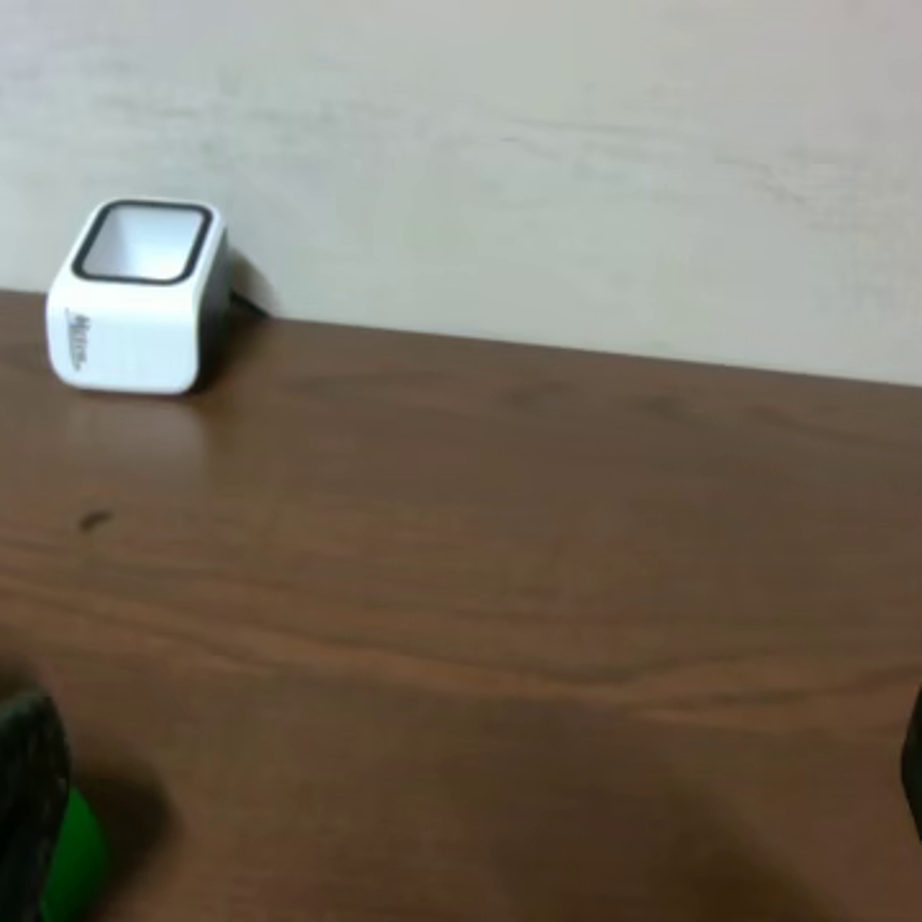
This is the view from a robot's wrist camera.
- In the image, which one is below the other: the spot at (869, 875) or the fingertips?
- The spot at (869, 875)
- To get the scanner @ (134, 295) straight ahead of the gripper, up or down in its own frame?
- Down
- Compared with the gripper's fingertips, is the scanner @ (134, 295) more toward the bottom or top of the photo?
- Top
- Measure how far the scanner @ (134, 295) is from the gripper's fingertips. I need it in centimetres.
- Approx. 44.9cm
